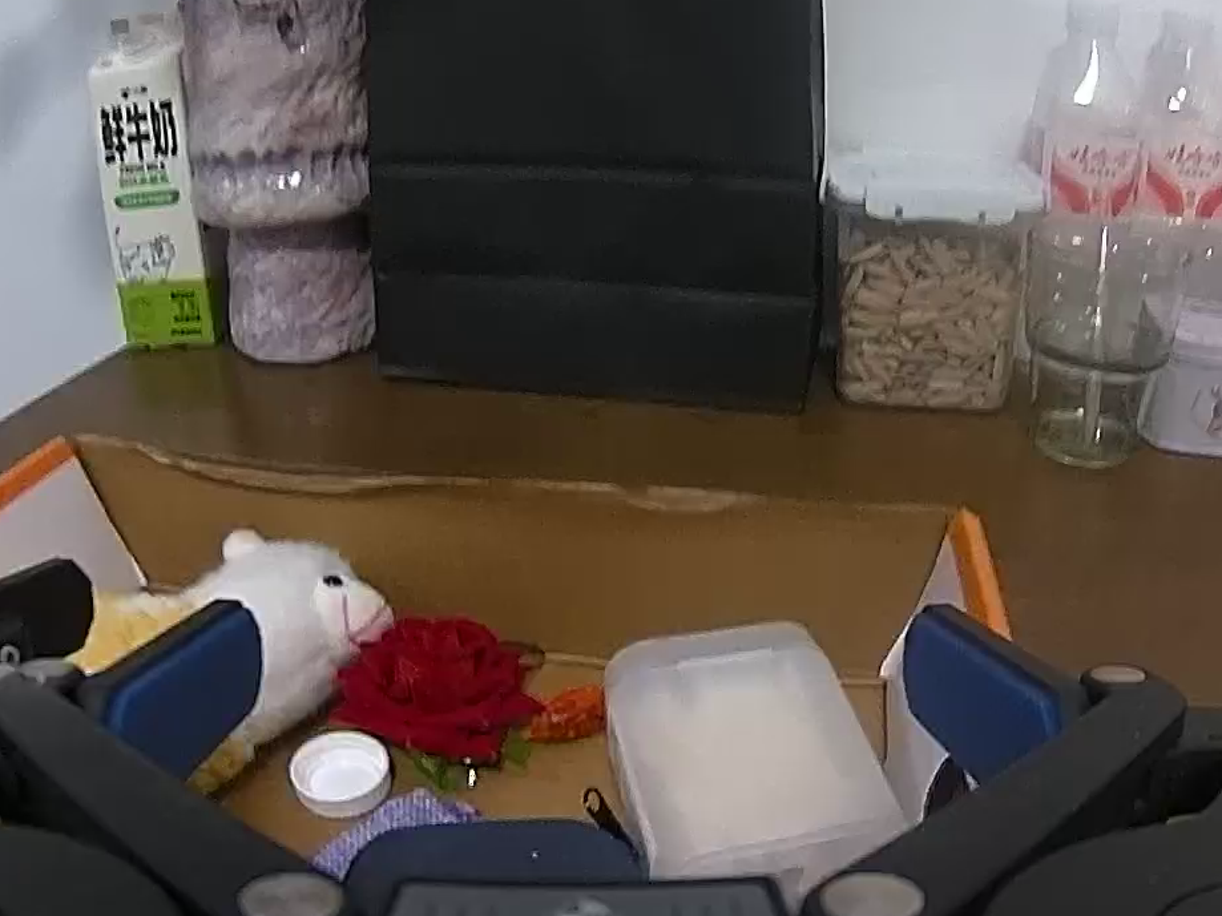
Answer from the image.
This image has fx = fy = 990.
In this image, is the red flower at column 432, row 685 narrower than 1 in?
no

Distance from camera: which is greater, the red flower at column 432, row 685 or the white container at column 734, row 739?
The red flower lies farther out.

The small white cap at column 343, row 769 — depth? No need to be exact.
Its depth is about 27 cm.

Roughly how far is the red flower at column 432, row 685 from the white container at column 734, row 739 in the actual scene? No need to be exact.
It's about 9 cm.

